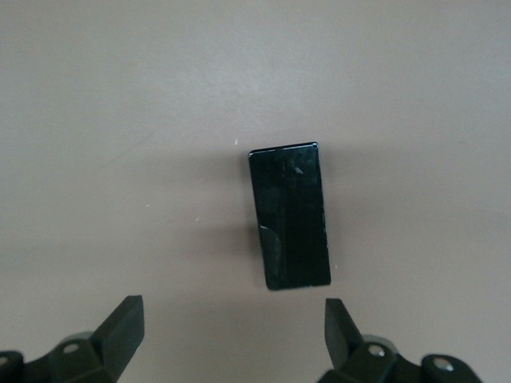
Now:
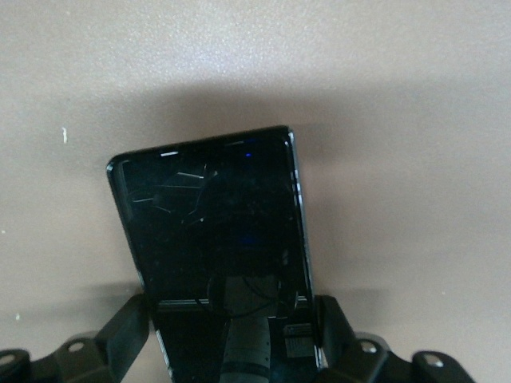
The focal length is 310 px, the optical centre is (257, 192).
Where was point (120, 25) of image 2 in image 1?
[265, 103]
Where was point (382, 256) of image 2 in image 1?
[355, 197]
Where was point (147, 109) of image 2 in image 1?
[269, 132]
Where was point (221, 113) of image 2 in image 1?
[296, 135]
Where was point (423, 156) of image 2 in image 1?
[371, 156]
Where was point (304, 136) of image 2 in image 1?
[326, 145]
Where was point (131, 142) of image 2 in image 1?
[261, 144]
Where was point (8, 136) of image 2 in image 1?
[216, 139]
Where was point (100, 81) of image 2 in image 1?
[254, 121]
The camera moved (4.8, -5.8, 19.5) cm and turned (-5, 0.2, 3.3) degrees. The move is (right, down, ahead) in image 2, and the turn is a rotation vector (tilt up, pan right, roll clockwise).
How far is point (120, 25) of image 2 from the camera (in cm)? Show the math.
Match in image 1: (265, 103)
Lens distortion: small
Without the rotation = (265, 103) rotated by (5, -0.2, -3.3) degrees = (258, 73)
Shift in x = 258 - 120 = 138 px
Pixels from centre = 258 - 257 = 1 px
Depth = (focal length × move right - pixels from centre × move ahead) / shift = (310 × 4.8 - 1 × 19.5) / 138 = (1488 - 19.5) / 138 = 1468.5 / 138 = 10.6 cm
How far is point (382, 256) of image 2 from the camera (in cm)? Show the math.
Match in image 1: (355, 197)
Lens distortion: small
Without the rotation = (355, 197) rotated by (5, -0.2, -3.3) degrees = (353, 164)
Shift in y = 164 - 256 = -92 px
Pixels from centre = 164 - 192 = -28 px
Depth = (focal length × move down - pixels from centre × move ahead) / shift = (310 × (-5.8) - (-28) × 19.5) / (-92) = (-1798 - (-546)) / (-92) = -1252 / (-92) = 13.6 cm
